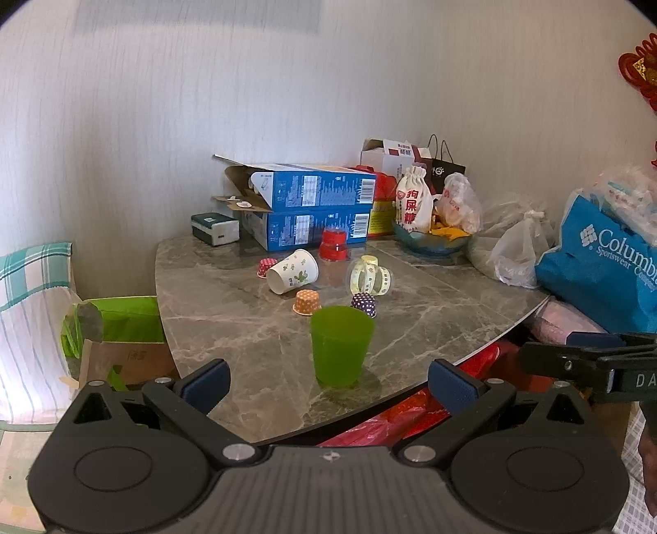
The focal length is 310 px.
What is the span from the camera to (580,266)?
53.1 cm

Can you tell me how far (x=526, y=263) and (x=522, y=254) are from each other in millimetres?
34

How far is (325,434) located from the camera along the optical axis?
0.31 metres

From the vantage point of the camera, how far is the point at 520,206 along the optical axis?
0.75 m

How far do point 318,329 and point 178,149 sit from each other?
0.70m

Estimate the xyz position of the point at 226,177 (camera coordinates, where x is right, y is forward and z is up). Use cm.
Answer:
(-29.9, 82.1, 33.3)

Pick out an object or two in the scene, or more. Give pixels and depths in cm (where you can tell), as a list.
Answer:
- red jar (334,245): 69.6 cm
- green plastic cup (342,346): 31.8 cm
- chair (33,308)
- grey marble table (431,329): 48.0 cm

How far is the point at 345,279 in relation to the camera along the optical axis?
62.4 centimetres

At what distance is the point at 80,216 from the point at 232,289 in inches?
21.68

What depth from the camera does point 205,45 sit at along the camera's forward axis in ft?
1.96

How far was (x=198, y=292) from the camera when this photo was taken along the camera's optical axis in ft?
1.73

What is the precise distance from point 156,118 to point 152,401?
0.85 m

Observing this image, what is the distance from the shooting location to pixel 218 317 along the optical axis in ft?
1.51

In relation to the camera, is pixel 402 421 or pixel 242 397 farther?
pixel 402 421

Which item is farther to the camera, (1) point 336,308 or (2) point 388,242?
(2) point 388,242

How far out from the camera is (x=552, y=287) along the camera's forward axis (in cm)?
61.9

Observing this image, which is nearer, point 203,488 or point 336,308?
point 203,488

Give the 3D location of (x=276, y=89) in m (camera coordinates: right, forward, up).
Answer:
(-0.157, 0.772, 0.607)
